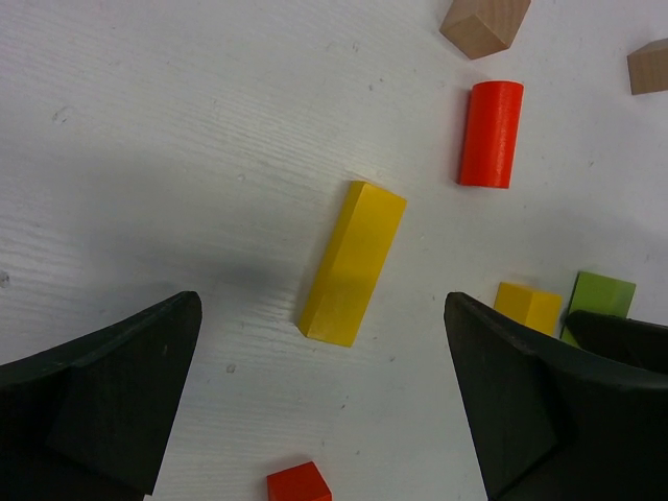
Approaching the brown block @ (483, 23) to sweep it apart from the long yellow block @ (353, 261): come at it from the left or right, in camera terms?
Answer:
left
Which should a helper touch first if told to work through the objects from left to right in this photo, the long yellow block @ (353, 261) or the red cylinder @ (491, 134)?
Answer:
the long yellow block
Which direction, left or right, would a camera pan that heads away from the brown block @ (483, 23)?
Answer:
left
